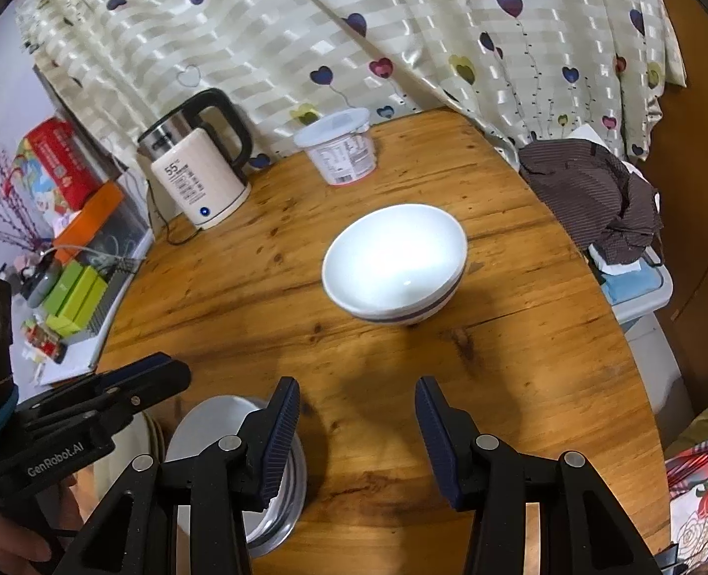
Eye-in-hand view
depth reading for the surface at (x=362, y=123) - 15 in
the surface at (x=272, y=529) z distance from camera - 5 in
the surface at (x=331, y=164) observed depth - 16 in
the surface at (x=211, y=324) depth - 14 in
